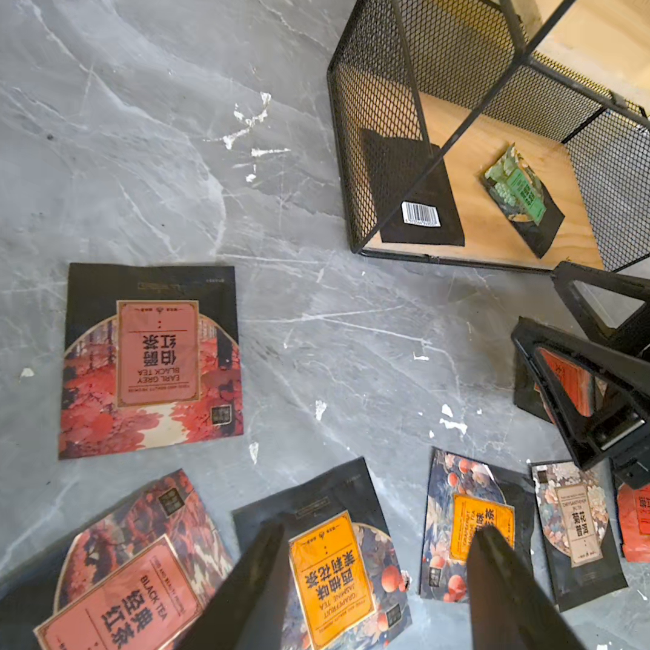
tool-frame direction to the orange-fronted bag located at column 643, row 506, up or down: down
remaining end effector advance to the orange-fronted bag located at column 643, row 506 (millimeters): 182
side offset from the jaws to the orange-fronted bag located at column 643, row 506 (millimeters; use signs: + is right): 234
